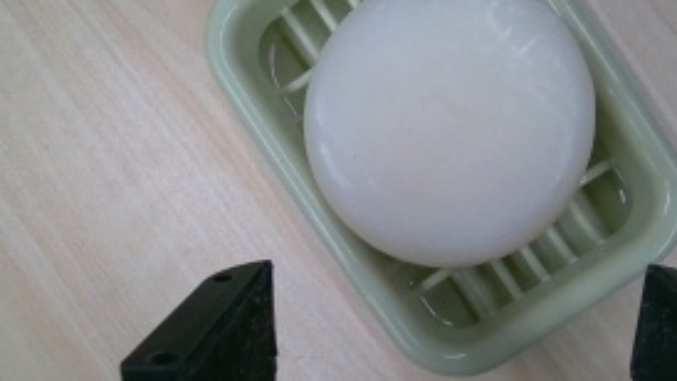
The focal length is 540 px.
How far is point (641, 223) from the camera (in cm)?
13.5
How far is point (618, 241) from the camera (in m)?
0.14
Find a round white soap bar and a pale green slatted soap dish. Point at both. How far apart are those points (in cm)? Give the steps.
Round white soap bar: at (448, 112), depth ≈ 11.4 cm
Pale green slatted soap dish: at (648, 162), depth ≈ 12.9 cm
Difference in the image plane ≈ 5.0 cm
Depth difference = 12.9 - 11.4 = 1.5 cm
Distance = √(difference in the image plane² + depth difference²) = √(5.0² + 1.5²) = 5.2 cm
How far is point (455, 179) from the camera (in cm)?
11.5
